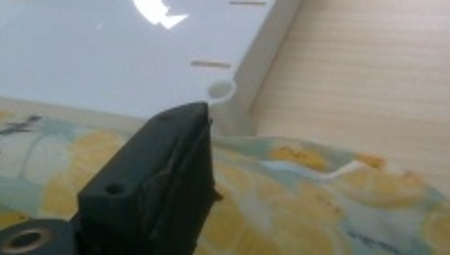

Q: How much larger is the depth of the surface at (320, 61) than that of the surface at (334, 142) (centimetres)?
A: 4.1
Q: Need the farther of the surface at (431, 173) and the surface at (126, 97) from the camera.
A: surface at (126, 97)
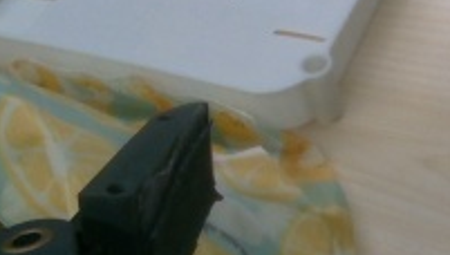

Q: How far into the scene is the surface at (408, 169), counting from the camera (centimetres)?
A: 21.8
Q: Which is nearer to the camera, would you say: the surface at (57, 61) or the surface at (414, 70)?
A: surface at (414, 70)
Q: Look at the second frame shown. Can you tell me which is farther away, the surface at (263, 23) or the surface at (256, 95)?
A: surface at (263, 23)
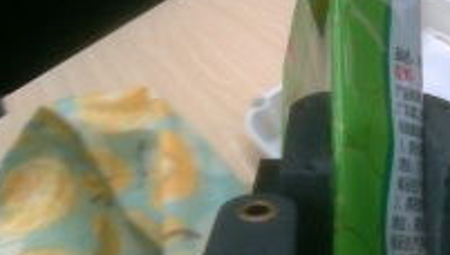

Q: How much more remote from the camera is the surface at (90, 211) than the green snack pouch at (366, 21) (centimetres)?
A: 24.7
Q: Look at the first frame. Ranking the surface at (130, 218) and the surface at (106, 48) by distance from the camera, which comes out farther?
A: surface at (106, 48)
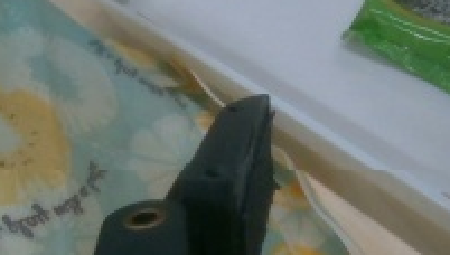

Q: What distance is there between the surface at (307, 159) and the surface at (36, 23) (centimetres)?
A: 13.1
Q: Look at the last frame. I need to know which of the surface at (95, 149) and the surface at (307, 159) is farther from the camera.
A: surface at (307, 159)
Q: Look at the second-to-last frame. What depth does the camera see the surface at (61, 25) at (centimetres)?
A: 88.2
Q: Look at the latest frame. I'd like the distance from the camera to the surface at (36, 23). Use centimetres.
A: 19.1
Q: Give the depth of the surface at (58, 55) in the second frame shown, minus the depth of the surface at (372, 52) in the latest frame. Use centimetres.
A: 4.6
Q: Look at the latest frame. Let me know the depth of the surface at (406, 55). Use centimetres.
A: 24.0
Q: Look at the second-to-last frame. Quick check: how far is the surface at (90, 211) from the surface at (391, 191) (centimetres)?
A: 27.5
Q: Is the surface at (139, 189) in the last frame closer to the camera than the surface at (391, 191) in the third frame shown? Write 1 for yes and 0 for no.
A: 0
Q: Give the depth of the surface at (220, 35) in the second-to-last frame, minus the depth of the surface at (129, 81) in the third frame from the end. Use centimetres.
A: 25.5
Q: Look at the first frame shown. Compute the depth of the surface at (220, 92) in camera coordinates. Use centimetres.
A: 25.7
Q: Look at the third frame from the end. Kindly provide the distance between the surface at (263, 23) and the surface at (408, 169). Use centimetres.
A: 14.1
